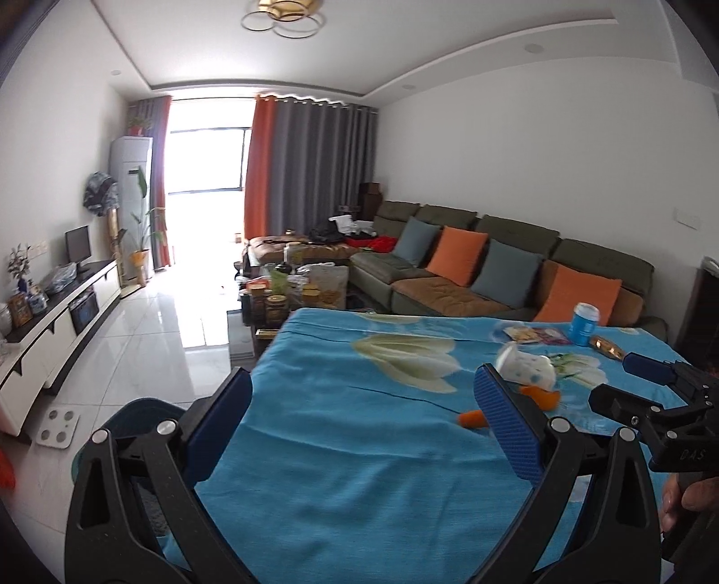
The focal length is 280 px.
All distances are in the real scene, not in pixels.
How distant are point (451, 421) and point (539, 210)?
2.026 m

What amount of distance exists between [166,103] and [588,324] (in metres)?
4.212

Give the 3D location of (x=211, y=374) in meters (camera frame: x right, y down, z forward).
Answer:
(-0.855, 0.490, 1.355)

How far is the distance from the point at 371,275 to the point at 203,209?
8.829 ft

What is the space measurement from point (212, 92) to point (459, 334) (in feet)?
12.598

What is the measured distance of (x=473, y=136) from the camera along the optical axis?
215.0 centimetres

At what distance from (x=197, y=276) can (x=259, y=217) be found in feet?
3.725

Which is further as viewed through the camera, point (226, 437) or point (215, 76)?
point (215, 76)

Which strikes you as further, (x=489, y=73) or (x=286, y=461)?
(x=489, y=73)

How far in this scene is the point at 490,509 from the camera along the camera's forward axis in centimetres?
15.2

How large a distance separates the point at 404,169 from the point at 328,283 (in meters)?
2.561

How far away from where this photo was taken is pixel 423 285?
5.895ft

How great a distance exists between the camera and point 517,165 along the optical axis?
1801 millimetres

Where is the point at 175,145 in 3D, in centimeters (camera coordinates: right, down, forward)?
(-250.0, -193.2, 268.8)

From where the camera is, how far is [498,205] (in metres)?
2.038

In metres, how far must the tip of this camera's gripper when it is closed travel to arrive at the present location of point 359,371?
0.221

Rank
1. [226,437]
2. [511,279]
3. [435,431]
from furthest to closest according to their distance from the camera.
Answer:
[511,279], [435,431], [226,437]

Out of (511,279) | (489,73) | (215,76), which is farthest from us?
(215,76)

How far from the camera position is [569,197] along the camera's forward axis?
56.77 inches

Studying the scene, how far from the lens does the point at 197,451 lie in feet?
0.198

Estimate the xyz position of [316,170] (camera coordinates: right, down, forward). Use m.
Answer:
(-0.627, -1.649, 3.540)

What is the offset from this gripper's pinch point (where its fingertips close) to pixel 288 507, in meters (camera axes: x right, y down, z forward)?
(-0.055, 0.131, 0.025)

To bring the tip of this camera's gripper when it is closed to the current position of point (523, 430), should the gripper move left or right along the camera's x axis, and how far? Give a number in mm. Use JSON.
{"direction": "right", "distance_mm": 50}

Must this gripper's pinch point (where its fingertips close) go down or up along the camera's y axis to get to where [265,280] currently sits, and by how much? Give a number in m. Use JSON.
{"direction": "up", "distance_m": 0.079}

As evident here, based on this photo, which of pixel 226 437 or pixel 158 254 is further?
pixel 158 254

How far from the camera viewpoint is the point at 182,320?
186.7cm

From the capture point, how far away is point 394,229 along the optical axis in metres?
2.827
